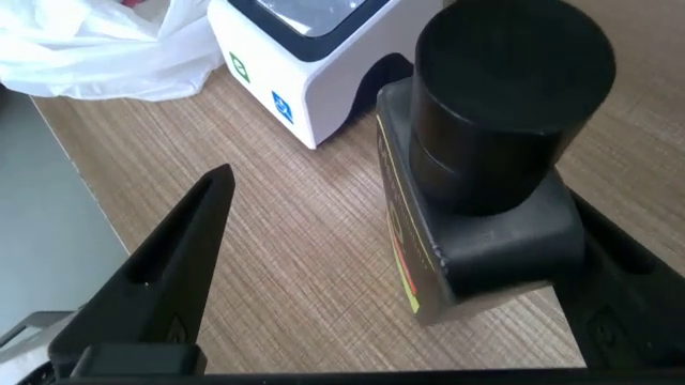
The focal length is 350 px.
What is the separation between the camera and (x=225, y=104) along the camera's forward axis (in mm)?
235

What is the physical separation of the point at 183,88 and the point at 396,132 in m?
0.20

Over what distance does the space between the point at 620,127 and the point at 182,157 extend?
26.1 centimetres

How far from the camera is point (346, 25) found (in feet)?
0.55

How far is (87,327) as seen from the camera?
0.215 feet

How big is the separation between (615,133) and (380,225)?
144 millimetres

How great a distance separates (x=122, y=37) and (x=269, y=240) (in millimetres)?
146

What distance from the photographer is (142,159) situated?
0.729 feet

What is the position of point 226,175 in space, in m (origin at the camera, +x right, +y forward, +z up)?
(-0.039, 0.115, 0.004)

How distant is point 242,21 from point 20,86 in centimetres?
16.7

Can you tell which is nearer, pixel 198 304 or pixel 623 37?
pixel 198 304

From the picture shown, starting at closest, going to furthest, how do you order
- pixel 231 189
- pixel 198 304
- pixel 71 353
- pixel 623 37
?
pixel 71 353
pixel 198 304
pixel 231 189
pixel 623 37

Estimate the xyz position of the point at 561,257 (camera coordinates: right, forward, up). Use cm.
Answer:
(5.0, 8.0, -1.6)

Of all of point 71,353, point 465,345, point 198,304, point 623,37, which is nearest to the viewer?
point 71,353

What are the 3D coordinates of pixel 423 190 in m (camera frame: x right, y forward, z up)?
(0.019, 0.084, 0.000)

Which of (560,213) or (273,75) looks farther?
(273,75)

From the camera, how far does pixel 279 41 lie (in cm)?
16.8

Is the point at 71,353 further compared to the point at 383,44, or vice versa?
the point at 383,44

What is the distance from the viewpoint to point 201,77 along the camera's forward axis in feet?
0.78

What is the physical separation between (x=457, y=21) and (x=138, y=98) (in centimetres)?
24.6

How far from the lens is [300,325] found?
0.566 feet

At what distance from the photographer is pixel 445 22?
0.06 meters

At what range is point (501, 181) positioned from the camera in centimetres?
6.8
